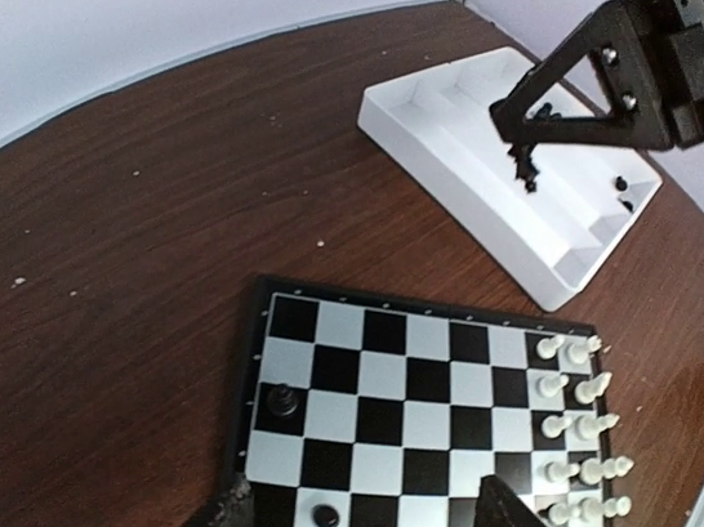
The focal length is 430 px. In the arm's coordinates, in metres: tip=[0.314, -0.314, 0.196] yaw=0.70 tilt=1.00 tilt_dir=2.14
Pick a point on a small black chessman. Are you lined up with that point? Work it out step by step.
Small black chessman: at (530, 173)
Going straight down, the gripper lands at: (311, 509)
Offset right in the picture ~ 0.081 m
Offset up in the picture ~ 0.135 m
Picture right, in the arm's axes = (cos(yaw), sin(yaw)) = (cos(0.70), sin(0.70)) = (0.765, 0.644)
Picture up, in the arm's axes = (-sin(yaw), cos(yaw)) = (-0.644, 0.765)
Move = offset right * picture right + offset up * picture up = 0.081 * (0.765, 0.644) + 0.135 * (-0.644, 0.765) = (-0.025, 0.155) m
Target = tip + move = (0.314, -0.314) + (-0.025, 0.155) = (0.289, -0.159) m
Length of the move = sqrt((-0.025)**2 + 0.155**2) = 0.157 m
Lined up (within 0.02 m)? 0.157 >= 0.02, so no
